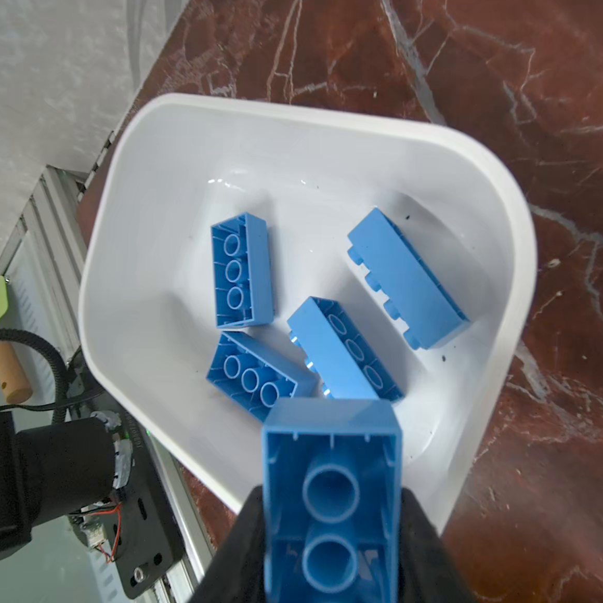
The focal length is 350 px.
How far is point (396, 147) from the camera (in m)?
0.137
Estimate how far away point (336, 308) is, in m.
0.200
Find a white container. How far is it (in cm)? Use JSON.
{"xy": [209, 158], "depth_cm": 24.4}
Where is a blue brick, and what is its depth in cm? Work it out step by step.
Position in the image: (330, 444)
Edges: (264, 504), (400, 506)
Size in the image = sqrt((400 - 264)^2 + (506 - 504)^2) = 136 px
Physical size ≈ 2.9 cm
Distance = focal length * physical size / size in the image = 350 * 2.9 / 136 = 7.5 cm
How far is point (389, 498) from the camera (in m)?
0.079
